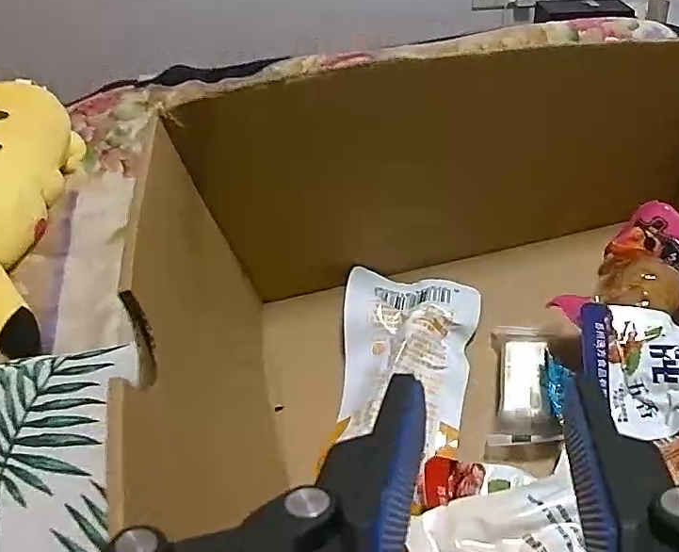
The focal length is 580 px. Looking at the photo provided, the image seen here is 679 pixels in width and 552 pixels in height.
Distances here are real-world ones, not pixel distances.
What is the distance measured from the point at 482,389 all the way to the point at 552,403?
40 mm

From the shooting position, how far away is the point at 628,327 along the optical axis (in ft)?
0.769

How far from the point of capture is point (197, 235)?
9.65 inches

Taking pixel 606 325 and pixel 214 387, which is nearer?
pixel 214 387

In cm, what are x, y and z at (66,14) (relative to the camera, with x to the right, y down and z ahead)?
(-95.6, -80.7, 162.1)

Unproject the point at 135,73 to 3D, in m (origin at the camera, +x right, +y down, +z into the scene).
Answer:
(-0.734, -0.658, 1.821)

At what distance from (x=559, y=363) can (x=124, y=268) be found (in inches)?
7.26

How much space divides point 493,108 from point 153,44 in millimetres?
1791

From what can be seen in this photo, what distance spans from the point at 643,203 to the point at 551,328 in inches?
4.38

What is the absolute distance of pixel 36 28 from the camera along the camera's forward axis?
64.23 inches

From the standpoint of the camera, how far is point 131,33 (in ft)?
5.626

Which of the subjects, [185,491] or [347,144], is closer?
[185,491]

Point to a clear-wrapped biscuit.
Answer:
(520, 370)

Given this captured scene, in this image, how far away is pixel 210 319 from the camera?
0.756 ft

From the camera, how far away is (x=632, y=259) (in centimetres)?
27.5

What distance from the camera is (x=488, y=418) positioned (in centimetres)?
25.3

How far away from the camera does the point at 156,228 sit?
7.93 inches

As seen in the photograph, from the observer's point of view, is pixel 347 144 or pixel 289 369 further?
pixel 289 369

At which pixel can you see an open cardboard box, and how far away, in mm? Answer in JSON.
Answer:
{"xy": [200, 279], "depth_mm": 235}
